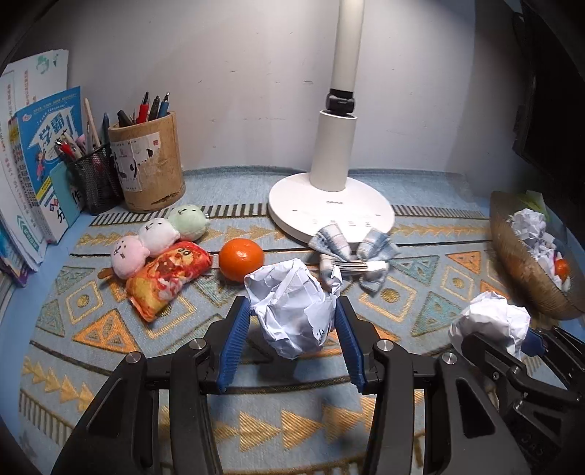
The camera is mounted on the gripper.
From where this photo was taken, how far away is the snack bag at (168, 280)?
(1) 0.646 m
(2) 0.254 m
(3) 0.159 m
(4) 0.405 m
(3)
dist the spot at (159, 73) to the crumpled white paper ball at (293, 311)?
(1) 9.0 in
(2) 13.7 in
(2)
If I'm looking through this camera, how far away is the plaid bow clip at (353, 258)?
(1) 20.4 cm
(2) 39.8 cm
(1)
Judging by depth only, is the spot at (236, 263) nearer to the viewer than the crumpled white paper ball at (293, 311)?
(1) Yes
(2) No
(2)
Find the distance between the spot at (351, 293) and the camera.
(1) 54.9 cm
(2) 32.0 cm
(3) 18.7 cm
(3)
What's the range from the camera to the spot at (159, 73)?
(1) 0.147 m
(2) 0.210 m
(2)
